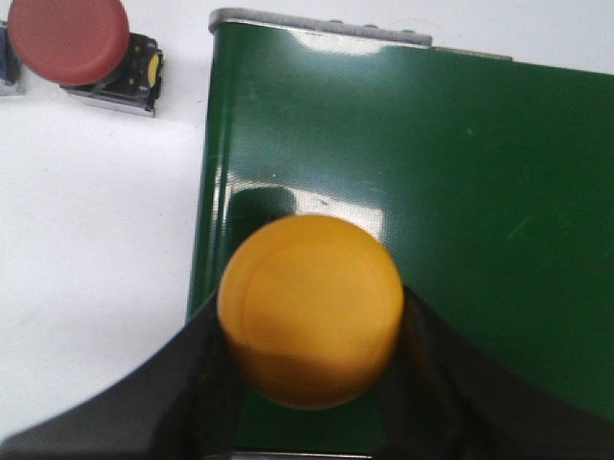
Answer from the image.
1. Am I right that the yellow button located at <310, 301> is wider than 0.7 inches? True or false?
true
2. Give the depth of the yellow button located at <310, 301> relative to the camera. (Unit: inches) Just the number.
4.0
